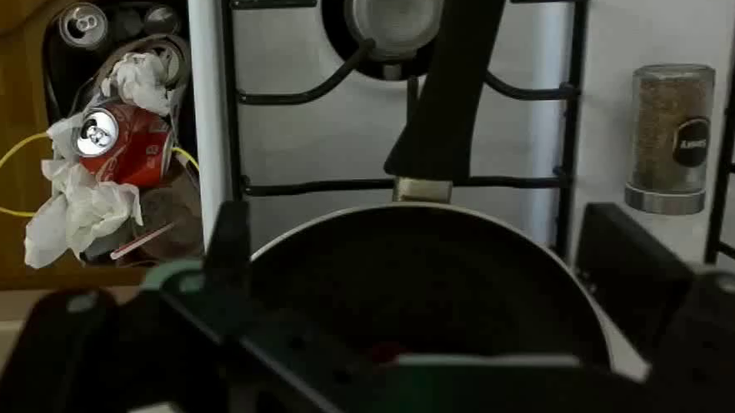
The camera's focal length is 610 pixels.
What's the depth to the spice jar?
Answer:
Approx. 0.368 meters
Measure the spice jar for me, longest side.
Answer:
Approx. 0.094 meters
Need depth of the pan from the camera.
Answer:
Approx. 0.386 meters
